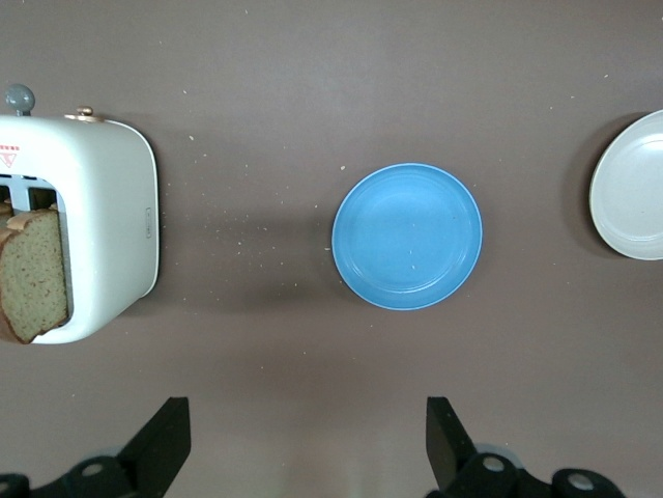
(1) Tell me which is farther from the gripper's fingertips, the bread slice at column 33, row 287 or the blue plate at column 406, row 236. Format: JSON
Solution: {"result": "blue plate"}
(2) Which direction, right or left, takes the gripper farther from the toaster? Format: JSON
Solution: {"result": "right"}
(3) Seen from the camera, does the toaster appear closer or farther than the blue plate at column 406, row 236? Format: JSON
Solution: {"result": "closer"}
